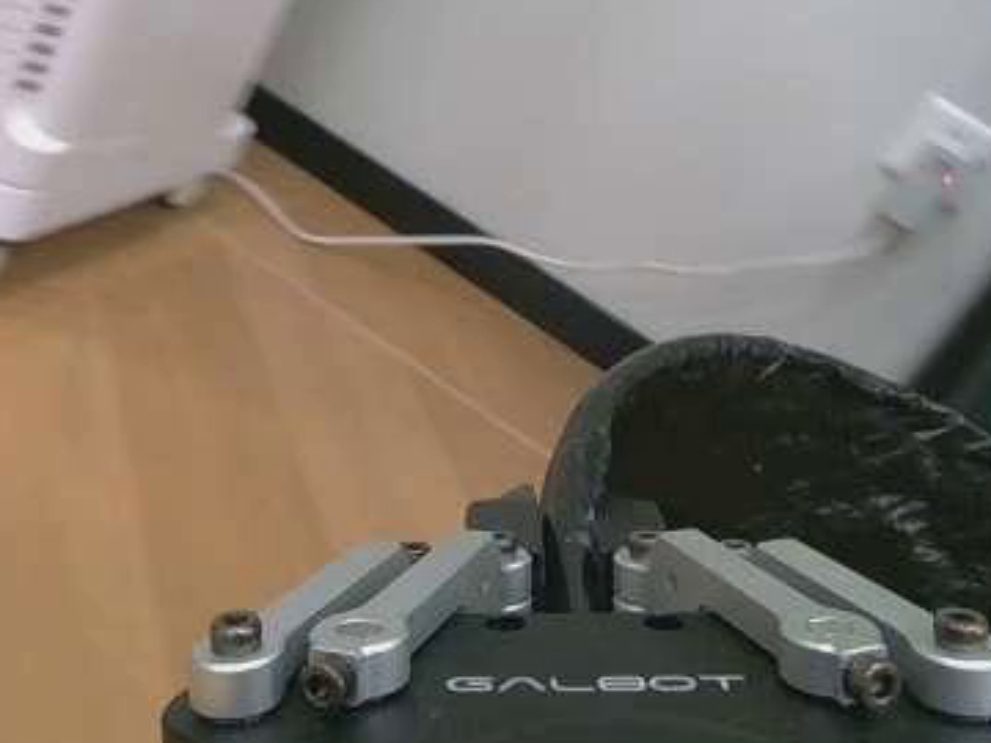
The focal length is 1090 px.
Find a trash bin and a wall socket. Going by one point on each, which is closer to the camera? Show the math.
Trash bin: at (920, 518), depth ≈ 30.6 cm
Wall socket: at (931, 166), depth ≈ 104.2 cm
Depths: 30.6 < 104.2
Closer: trash bin
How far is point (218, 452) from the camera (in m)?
0.786
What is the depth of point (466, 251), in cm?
123.4
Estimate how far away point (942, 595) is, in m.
0.302
